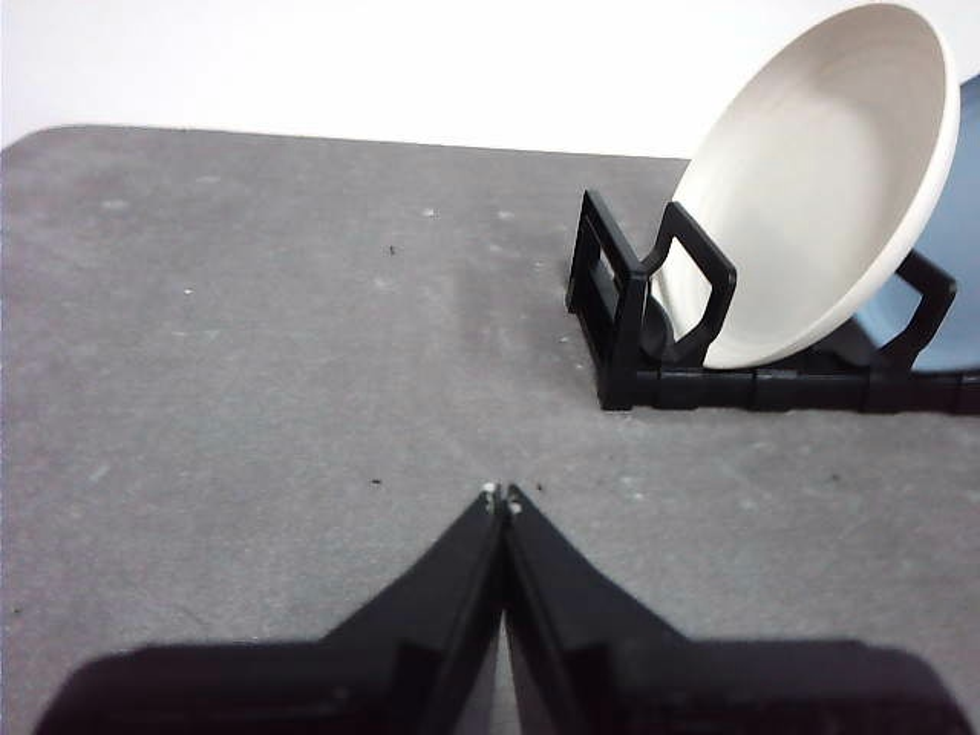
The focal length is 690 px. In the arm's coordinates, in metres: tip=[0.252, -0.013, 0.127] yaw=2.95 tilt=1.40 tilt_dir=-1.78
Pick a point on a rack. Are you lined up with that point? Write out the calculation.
Rack: at (645, 368)
Where the gripper would land if lowered straight down: below the picture
Gap right in the picture ≈ 0.083 m
Gap up in the picture ≈ 0.213 m
Picture right, in the arm's axes = (cos(yaw), sin(yaw)) = (cos(2.95), sin(2.95)) = (-0.982, 0.190)
Picture up, in the arm's axes = (-sin(yaw), cos(yaw)) = (-0.190, -0.982)
Move = gap right * picture right + gap up * picture up = 0.083 * (-0.982, 0.190) + 0.213 * (-0.190, -0.982) = (-0.122, -0.193) m
Target = tip + move = (0.252, -0.013) + (-0.122, -0.193) = (0.130, -0.206) m
Length of the move = sqrt((-0.122)^2 + (-0.193)^2) = 0.228 m
Lined up (within 0.02 m)? 0.228 >= 0.02, so no
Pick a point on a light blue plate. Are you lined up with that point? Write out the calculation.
Light blue plate: at (951, 238)
Where the gripper would land if lowered straight down: below the picture
Gap right in the picture ≈ 0.269 m
Gap up in the picture ≈ 0.295 m
Picture right, in the arm's axes = (cos(yaw), sin(yaw)) = (cos(2.95), sin(2.95)) = (-0.982, 0.190)
Picture up, in the arm's axes = (-sin(yaw), cos(yaw)) = (-0.190, -0.982)
Move = gap right * picture right + gap up * picture up = 0.269 * (-0.982, 0.190) + 0.295 * (-0.190, -0.982) = (-0.320, -0.239) m
Target = tip + move = (0.252, -0.013) + (-0.320, -0.239) = (-0.068, -0.252) m
Length of the move = sqrt((-0.320)^2 + (-0.239)^2) = 0.399 m
Lined up (within 0.02 m)? 0.399 >= 0.02, so no
